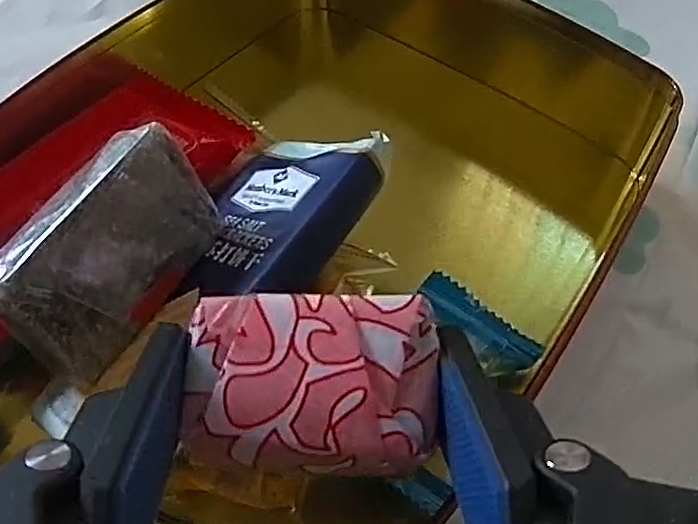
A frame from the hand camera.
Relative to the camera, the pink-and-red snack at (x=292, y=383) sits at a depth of 9.7 cm.
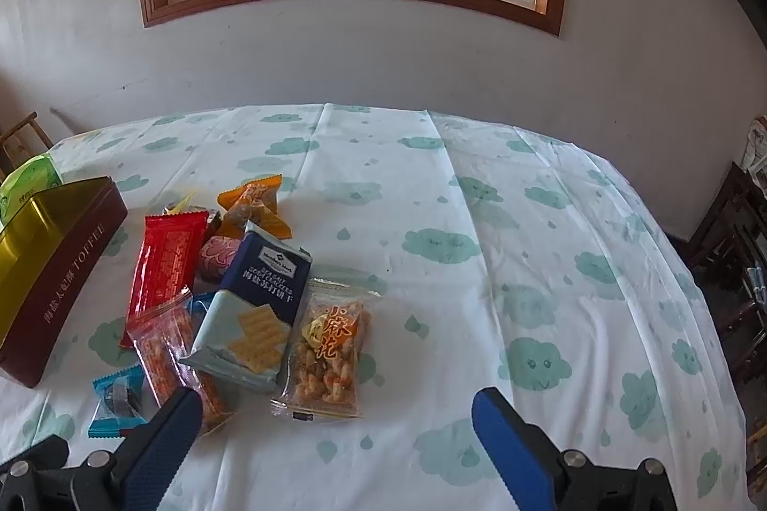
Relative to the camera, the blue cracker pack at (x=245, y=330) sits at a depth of 19.4 cm.
